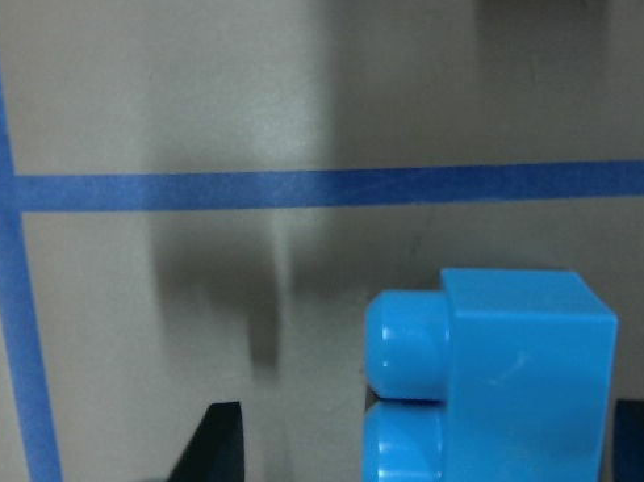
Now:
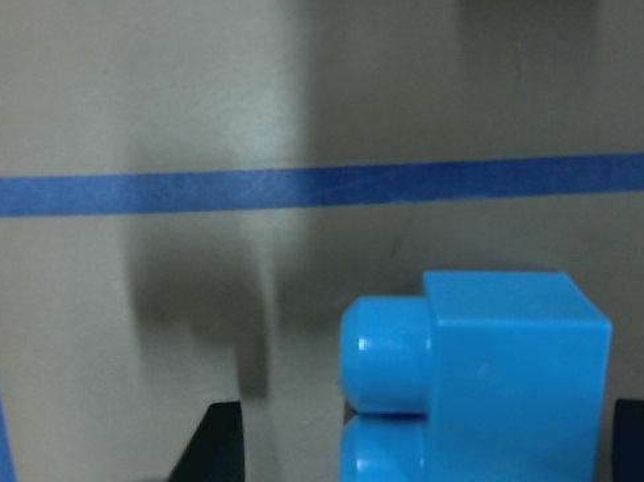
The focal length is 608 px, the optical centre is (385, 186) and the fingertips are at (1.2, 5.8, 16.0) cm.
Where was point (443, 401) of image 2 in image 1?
[461, 389]
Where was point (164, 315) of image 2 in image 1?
[198, 307]
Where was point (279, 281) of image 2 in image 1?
[306, 276]
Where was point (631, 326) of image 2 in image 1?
[636, 323]
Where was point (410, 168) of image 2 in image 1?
[430, 171]
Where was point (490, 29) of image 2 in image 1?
[507, 42]
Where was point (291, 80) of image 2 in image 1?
[320, 88]
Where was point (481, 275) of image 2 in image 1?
[496, 271]
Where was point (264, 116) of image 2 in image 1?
[296, 121]
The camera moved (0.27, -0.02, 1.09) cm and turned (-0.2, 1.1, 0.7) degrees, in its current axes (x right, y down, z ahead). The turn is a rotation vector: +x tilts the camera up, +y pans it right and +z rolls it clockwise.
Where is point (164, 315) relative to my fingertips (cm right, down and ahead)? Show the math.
Match in image 1: (198, 307)
Lens distortion: small
Without the rotation = (198, 307) rotated by (0.2, -1.1, -0.7) degrees = (187, 308)
Shift in x = 187 - 164 = 23 px
Pixels from centre = 187 - 385 = -198 px
Depth = (focal length · move right - pixels from centre · move ahead) / shift = (608 · 0.27 - (-198) · 1.09) / 23 = (164.16 - (-215.82)) / 23 = 379.98 / 23 = 16.5 cm
Right of the camera = (x - centre x) · depth / focal length = (164 - 385) · 16.5 / 608 = -6.0 cm
Down from the camera = (y - centre y) · depth / focal length = (315 - 186) · 16.5 / 608 = 3.5 cm
From the fingertips = (right, down, depth) - fingertips = (-6.0, 3.5, 16.5) - (1.2, 5.8, 16.0) = (-7.2, -2.3, 0.5) cm
Between the fingers? no
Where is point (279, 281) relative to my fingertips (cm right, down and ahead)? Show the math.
Match in image 1: (306, 276)
Lens distortion: small
Without the rotation = (306, 276) rotated by (0.2, -1.1, -0.7) degrees = (295, 275)
Shift in x = 295 - 279 = 16 px
Pixels from centre = 295 - 385 = -90 px
Depth = (focal length · move right - pixels from centre · move ahead) / shift = (608 · 0.27 - (-90) · 1.09) / 16 = (164.16 - (-98.1)) / 16 = 262.26 / 16 = 16.4 cm
Right of the camera = (x - centre x) · depth / focal length = (279 - 385) · 16.4 / 608 = -2.9 cm
Down from the camera = (y - centre y) · depth / focal length = (281 - 186) · 16.4 / 608 = 2.6 cm
From the fingertips = (right, down, depth) - fingertips = (-2.9, 2.6, 16.4) - (1.2, 5.8, 16.0) = (-4.1, -3.2, 0.4) cm
Between the fingers? no
